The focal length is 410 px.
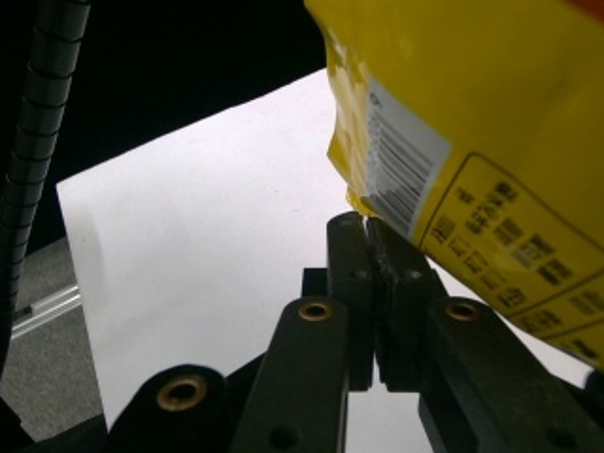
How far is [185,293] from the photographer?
0.278 metres

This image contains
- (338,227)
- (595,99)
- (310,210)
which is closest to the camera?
(595,99)

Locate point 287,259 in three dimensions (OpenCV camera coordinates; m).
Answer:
(-0.009, 0.022, 0.278)

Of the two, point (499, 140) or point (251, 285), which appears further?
point (251, 285)

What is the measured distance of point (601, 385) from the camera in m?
0.061

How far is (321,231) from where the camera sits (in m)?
0.289

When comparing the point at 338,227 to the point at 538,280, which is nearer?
the point at 538,280

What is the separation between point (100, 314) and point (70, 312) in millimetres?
1114

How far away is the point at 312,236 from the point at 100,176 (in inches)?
8.98

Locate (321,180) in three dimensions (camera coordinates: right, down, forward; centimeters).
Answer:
(1.6, -3.7, 32.7)

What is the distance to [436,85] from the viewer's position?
0.064 metres

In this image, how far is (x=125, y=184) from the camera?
0.380 metres

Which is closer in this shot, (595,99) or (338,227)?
(595,99)

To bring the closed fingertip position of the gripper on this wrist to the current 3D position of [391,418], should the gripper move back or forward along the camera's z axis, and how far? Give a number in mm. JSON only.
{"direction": "forward", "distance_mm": 83}

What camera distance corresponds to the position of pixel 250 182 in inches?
13.58

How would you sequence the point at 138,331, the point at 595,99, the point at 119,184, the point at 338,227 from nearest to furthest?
1. the point at 595,99
2. the point at 338,227
3. the point at 138,331
4. the point at 119,184

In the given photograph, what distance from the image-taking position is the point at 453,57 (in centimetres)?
5.9

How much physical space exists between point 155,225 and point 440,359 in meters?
0.300

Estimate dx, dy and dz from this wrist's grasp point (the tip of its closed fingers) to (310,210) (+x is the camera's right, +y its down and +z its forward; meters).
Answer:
(-0.010, -0.018, 0.194)

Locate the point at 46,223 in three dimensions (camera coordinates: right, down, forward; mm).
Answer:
(-734, -8, 1233)

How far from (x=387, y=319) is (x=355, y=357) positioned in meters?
0.010

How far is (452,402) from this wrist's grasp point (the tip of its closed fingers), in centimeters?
5.0

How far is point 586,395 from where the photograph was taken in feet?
0.198

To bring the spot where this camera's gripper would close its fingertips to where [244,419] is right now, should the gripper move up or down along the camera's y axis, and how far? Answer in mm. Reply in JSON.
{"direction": "down", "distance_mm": 18}

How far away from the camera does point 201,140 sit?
403mm

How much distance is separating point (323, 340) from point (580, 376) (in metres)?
0.187

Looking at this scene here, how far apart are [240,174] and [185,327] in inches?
5.67
